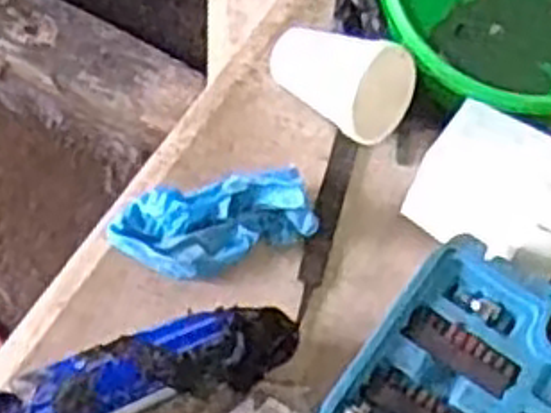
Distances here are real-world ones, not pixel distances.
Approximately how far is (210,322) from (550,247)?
9.75 inches

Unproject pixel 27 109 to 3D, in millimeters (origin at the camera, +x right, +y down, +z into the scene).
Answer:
(-382, -149, 1761)

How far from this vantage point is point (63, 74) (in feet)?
5.81

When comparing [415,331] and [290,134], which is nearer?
[415,331]

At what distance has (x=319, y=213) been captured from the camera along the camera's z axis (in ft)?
2.85

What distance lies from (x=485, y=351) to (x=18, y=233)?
41.12 inches

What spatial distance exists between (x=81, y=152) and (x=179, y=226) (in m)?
0.92

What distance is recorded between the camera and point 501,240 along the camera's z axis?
816 mm

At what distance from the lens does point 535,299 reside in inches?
30.99

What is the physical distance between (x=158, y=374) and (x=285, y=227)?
0.521 feet

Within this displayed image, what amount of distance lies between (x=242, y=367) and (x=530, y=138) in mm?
270

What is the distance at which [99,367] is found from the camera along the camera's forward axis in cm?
75.0

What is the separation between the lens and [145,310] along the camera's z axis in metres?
0.82

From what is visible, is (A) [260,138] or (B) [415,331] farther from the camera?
(A) [260,138]

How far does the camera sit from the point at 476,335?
0.78m

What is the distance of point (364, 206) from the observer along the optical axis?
87.2cm

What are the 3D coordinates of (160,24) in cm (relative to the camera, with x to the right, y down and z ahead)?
(-19.6, -31.1, 192.8)

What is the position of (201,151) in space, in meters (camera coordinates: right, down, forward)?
(-0.058, -0.043, 0.884)

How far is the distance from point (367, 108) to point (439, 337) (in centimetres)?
18.8

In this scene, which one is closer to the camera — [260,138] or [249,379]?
[249,379]

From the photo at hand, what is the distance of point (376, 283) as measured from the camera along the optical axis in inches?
33.13
